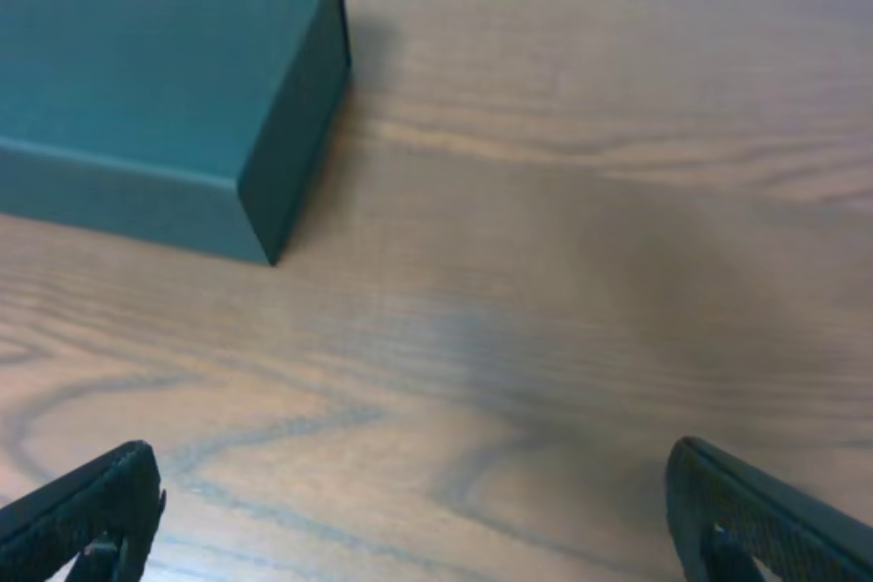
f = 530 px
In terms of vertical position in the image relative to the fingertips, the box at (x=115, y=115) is further up.
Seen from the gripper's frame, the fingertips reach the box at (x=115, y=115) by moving 0.15 m left, 0.04 m up and 0.21 m forward.
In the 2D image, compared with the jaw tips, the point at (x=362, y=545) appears lower.
